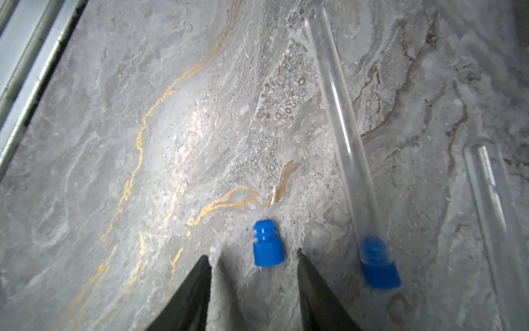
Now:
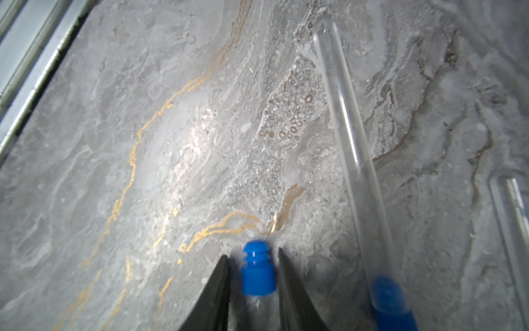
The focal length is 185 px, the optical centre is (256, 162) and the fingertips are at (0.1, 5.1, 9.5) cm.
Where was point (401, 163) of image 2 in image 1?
[387, 137]
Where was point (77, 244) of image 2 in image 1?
[93, 223]
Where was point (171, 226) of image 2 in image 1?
[179, 203]
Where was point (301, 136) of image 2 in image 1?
[295, 116]
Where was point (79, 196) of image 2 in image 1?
[91, 179]
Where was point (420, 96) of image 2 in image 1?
[404, 75]
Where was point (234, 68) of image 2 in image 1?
[231, 55]
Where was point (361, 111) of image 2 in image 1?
[350, 91]
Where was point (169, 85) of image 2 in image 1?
[170, 72]
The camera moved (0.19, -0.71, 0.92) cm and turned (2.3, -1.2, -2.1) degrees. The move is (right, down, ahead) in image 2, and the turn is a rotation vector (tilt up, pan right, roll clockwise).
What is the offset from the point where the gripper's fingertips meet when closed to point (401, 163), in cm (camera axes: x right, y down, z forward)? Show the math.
Same point in image 1: (387, 137)
Lens distortion: small, but non-square pixels can throw off triangulation
Depth ≈ 10.3 cm
Right of the camera = (x − centre x) × depth ÷ focal length = (401 − 256) × 10.3 ÷ 185 = 8.1 cm
Down from the camera = (y − centre y) × depth ÷ focal length = (163 − 162) × 10.3 ÷ 185 = 0.1 cm
Offset = (right, down, depth) − fingertips = (8.1, 0.1, 10.3) − (0.1, 5.1, 9.5) = (8.0, -5.0, 0.8) cm
Would closing now pinch that exact spot? no
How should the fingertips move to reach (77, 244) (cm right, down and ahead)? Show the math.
Same point in image 1: (93, 223)
Lens distortion: small
With the camera's turn undone = (93, 223) rotated by (-2.3, 1.2, 2.1) degrees = (95, 224)
Disparity in y = 224 − 244 = -20 px
Pixels from centre = 224 − 162 = 62 px
Depth = (focal length × move down − pixels from centre × move ahead) ÷ disparity = (185 × (-0.71) − 62 × 0.92) ÷ (-20) = (-131.35 − 57.04) ÷ (-20) = -188.39 ÷ (-20) = 9.4 cm
Right of the camera ≈ -9.1 cm
Down from the camera ≈ 3.9 cm
Offset = (right, down, depth) − fingertips = (-9.1, 3.9, 9.4) − (0.1, 5.1, 9.5) = (-9.2, -1.2, -0.1) cm
Would closing now pinch that exact spot? no
